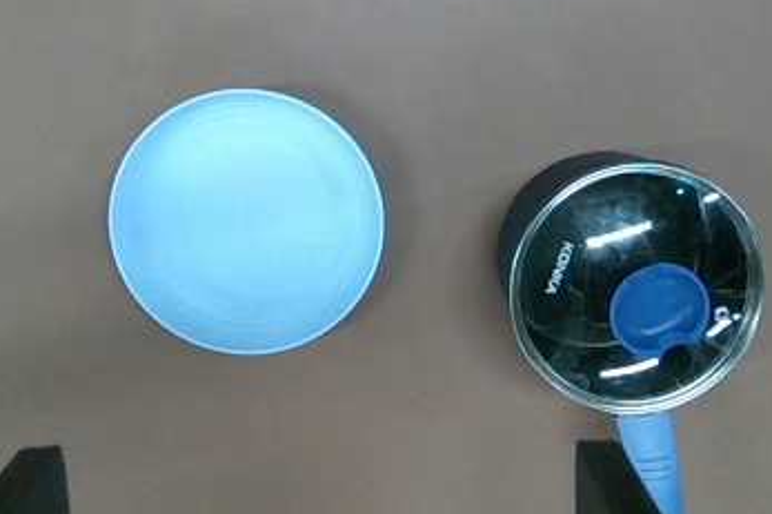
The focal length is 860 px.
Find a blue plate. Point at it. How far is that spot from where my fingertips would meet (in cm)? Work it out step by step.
Where the fingertips would meet: pixel (322, 459), depth: about 16.4 cm
Blue plate: pixel (250, 221), depth: about 64.9 cm
Ahead = object depth - fingertip depth = 64.9 - 16.4 = 48.5 cm
Right of the fingertips: about -8.6 cm
Down from the fingertips: about -0.3 cm
Distance = sqrt(ahead^2 + right^2 + down^2) = sqrt(48.5^2 + (-8.6)^2 + (-0.3)^2) = 49.3 cm
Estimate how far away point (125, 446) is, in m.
0.674
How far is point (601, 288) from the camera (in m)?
0.557
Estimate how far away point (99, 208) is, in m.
0.651
